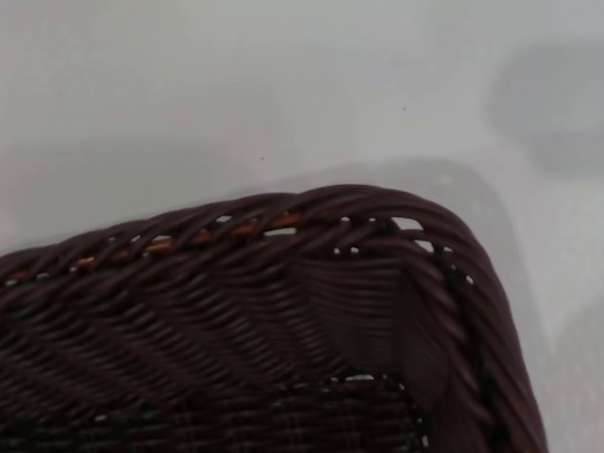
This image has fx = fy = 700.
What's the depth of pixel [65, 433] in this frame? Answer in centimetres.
Around 27.9 centimetres.
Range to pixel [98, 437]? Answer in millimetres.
Around 278 millimetres.
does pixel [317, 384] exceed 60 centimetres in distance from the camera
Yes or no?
No.
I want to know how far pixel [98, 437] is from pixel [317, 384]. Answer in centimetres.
Around 8.8 centimetres.
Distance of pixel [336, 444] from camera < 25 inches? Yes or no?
Yes.
